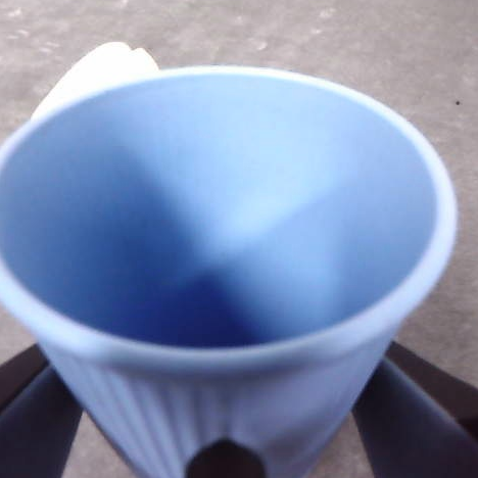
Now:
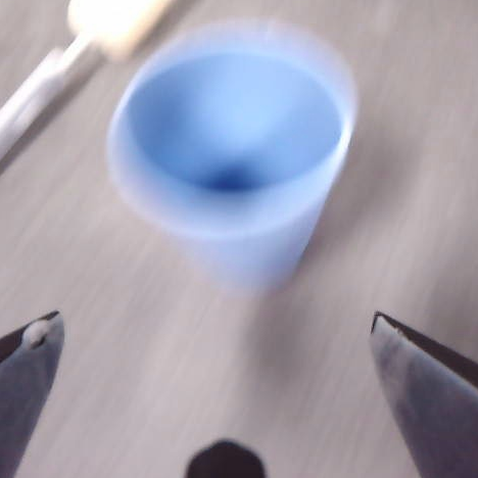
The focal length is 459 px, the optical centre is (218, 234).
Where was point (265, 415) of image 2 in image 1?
out of view
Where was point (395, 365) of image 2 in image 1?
on the gripper
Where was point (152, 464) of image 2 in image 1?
out of view
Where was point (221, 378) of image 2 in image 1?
out of view
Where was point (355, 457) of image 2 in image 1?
out of view
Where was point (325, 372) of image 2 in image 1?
out of view
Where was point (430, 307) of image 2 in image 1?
out of view
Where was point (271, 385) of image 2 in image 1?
out of view
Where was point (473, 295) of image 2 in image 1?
out of view
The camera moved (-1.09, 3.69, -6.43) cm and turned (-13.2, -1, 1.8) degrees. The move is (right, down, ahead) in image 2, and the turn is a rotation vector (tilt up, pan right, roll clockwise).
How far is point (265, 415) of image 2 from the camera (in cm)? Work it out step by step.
Match in image 1: out of view, so can't triangulate
Depth: about 21.6 cm
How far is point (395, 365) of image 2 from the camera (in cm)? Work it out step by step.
Match in image 1: it moves with the camera, so can't triangulate
Depth: about 10.2 cm
